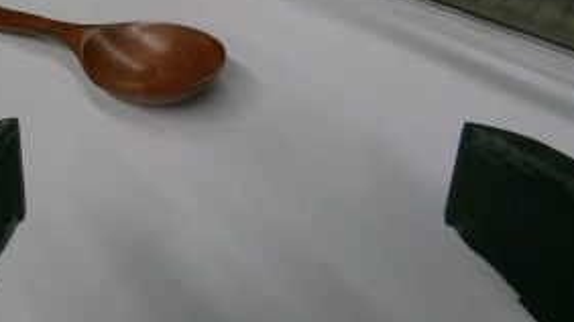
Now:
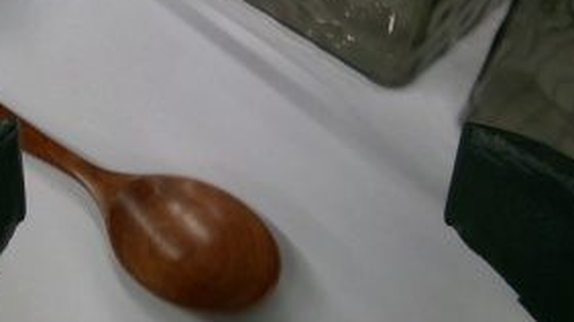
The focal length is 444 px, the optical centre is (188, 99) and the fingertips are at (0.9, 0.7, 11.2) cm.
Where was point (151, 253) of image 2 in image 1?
[121, 71]
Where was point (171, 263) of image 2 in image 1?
[138, 75]
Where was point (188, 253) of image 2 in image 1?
[151, 65]
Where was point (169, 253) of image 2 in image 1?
[136, 68]
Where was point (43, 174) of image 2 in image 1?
[20, 45]
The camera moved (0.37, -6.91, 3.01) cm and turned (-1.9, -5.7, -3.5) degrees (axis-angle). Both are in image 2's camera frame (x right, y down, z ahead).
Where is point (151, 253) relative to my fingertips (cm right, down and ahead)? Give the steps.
In image 1: (121, 71)
Lens distortion: small
Corrected for the turn = (121, 71) rotated by (1.9, 5.7, 3.5) degrees = (168, 54)
Parallax in y = 54 - 253 = -199 px
Pixels from centre = 54 - 99 = -45 px
Depth = (focal length * move down - pixels from centre * move ahead) / parallax = (444 * (-6.91) - (-45) * 3.01) / (-199) = (-3068.04 - (-135.45)) / (-199) = -2932.59 / (-199) = 14.7 cm
Right of the camera = (x - centre x) * depth / focal length = (151 - 188) * 14.7 / 444 = -1.2 cm
Down from the camera = (y - centre y) * depth / focal length = (253 - 99) * 14.7 / 444 = 5.1 cm
Offset = (right, down, depth) - fingertips = (-1.2, 5.1, 14.7) - (0.9, 0.7, 11.2) = (-2.1, 4.4, 3.5) cm
Between the fingers? no
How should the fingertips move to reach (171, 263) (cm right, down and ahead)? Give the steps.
In image 1: (138, 75)
Lens distortion: small
Corrected for the turn = (138, 75) rotated by (1.9, 5.7, 3.5) degrees = (184, 59)
Parallax in y = 59 - 263 = -204 px
Pixels from centre = 59 - 99 = -40 px
Depth = (focal length * move down - pixels from centre * move ahead) / parallax = (444 * (-6.91) - (-40) * 3.01) / (-204) = (-3068.04 - (-120.4)) / (-204) = -2947.64 / (-204) = 14.4 cm
Right of the camera = (x - centre x) * depth / focal length = (171 - 188) * 14.4 / 444 = -0.6 cm
Down from the camera = (y - centre y) * depth / focal length = (263 - 99) * 14.4 / 444 = 5.3 cm
Offset = (right, down, depth) - fingertips = (-0.6, 5.3, 14.4) - (0.9, 0.7, 11.2) = (-1.5, 4.6, 3.2) cm
Between the fingers? no
